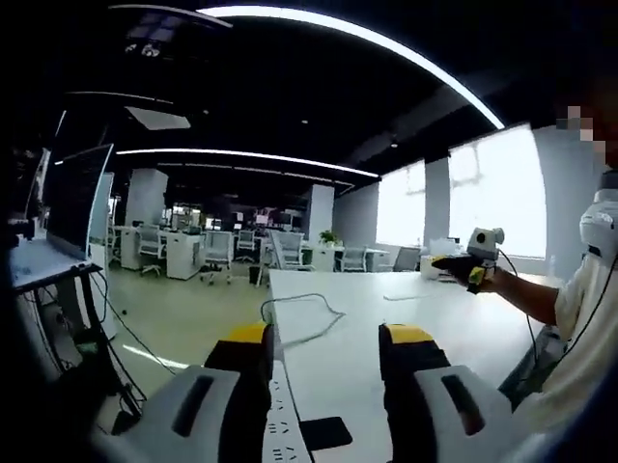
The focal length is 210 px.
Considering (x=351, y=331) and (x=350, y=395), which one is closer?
(x=350, y=395)

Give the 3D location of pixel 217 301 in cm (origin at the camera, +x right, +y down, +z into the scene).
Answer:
(-141.1, 94.5, 233.7)

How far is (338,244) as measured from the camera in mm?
4196

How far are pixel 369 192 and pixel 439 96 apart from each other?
4.04 m

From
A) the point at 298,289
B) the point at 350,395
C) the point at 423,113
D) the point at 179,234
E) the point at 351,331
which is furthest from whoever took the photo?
the point at 179,234

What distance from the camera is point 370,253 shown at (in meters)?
3.90

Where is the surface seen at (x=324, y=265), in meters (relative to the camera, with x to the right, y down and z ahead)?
(0.034, 0.618, 3.570)

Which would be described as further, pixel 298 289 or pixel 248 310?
pixel 248 310

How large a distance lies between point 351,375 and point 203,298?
274.9cm

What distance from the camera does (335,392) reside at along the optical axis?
9.38 inches

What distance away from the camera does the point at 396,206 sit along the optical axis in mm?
4607

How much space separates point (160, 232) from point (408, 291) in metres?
3.68

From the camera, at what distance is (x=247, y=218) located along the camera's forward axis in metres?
5.52

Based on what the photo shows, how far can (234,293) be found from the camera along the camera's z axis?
2.81m

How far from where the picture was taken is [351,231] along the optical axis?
6499 millimetres

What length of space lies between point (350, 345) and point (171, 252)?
3553 mm

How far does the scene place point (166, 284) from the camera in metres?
2.45

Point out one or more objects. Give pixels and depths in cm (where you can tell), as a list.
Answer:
- white bench (405,317): 57.0 cm
- power strip (290,434)
- grey cable (332,310)
